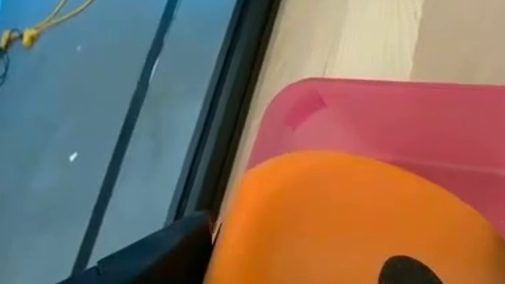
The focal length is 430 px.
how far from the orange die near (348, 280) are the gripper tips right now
Roughly 0.028 meters.
